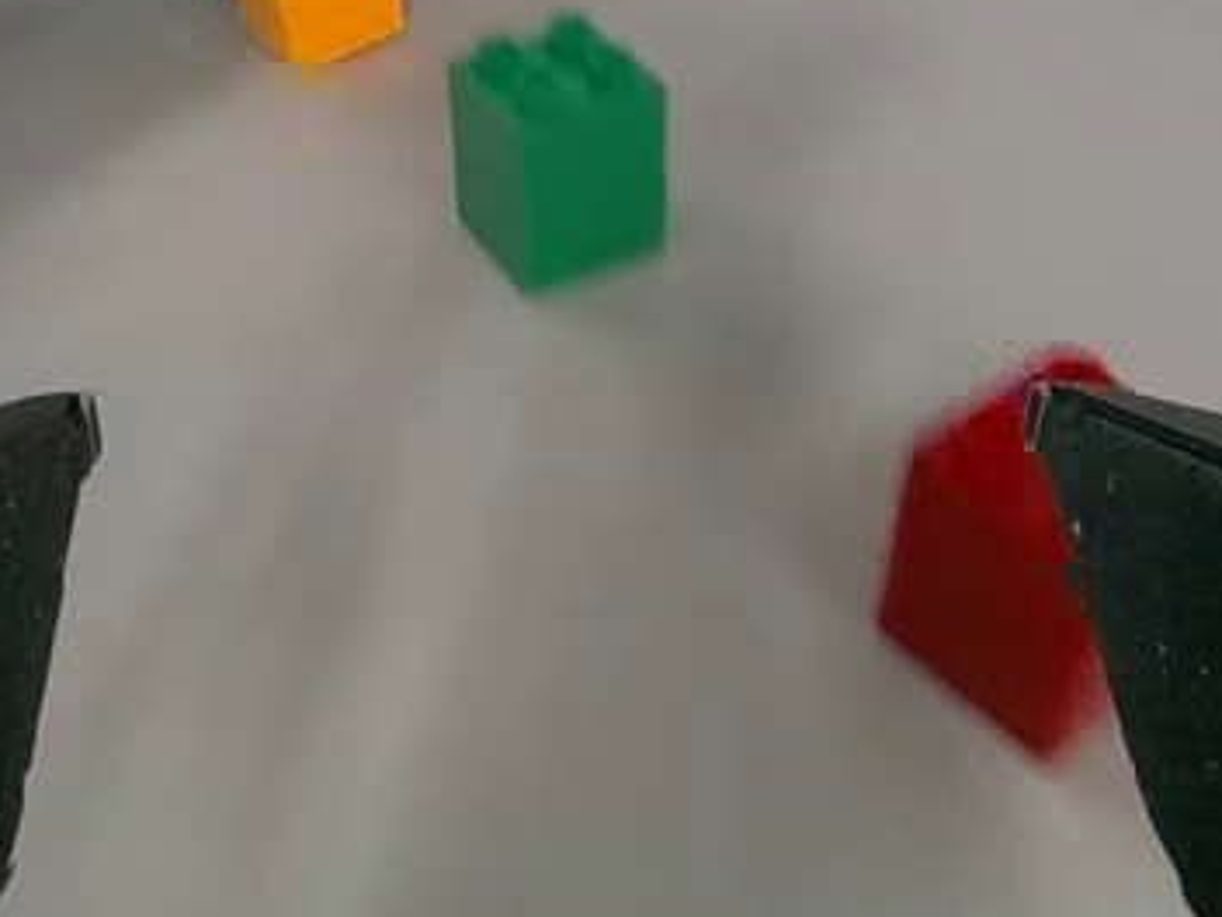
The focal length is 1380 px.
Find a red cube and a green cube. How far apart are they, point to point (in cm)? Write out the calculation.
Red cube: at (984, 609), depth ≈ 17.6 cm
Green cube: at (560, 112), depth ≈ 24.2 cm
Gap across the image ≈ 9.0 cm
Depth gap = 24.2 - 17.6 = 6.6 cm
Straight-line distance = √(gap across the image² + depth gap²) = √(9.0² + 6.6²) = 11.2 cm
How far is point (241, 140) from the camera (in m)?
0.317
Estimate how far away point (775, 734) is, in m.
0.185
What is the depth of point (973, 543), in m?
0.172
